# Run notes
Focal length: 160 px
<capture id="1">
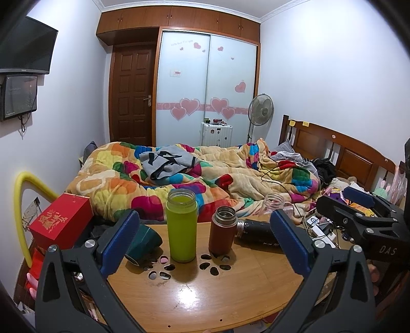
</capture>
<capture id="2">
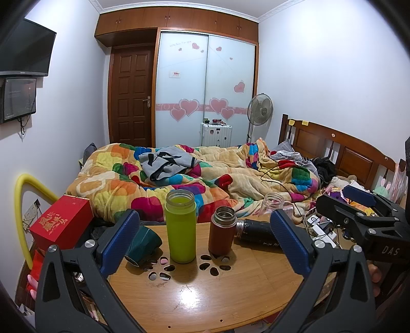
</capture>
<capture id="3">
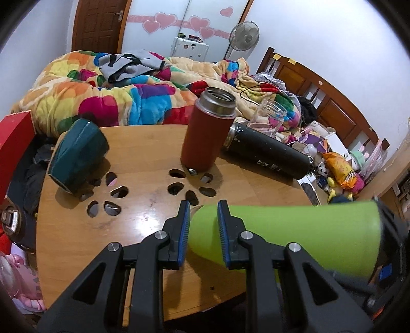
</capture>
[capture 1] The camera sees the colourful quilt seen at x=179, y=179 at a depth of 80.6 cm.
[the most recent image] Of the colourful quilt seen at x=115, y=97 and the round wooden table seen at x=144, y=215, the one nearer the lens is the round wooden table.
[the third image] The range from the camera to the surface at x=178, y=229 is 8.7 cm.
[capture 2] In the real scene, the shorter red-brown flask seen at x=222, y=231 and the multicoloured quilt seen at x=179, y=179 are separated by 52.3 cm, point to point.
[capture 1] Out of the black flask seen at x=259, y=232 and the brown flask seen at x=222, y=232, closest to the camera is the brown flask.
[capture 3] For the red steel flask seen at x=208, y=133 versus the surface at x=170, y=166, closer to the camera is the red steel flask seen at x=208, y=133.
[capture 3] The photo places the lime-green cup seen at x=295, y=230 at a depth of 8.5 cm.
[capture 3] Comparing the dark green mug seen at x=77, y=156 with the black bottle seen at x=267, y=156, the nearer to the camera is the dark green mug.
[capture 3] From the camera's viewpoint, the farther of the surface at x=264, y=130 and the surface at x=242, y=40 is the surface at x=242, y=40.
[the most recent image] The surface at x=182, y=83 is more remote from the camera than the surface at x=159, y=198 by 45.5 cm.
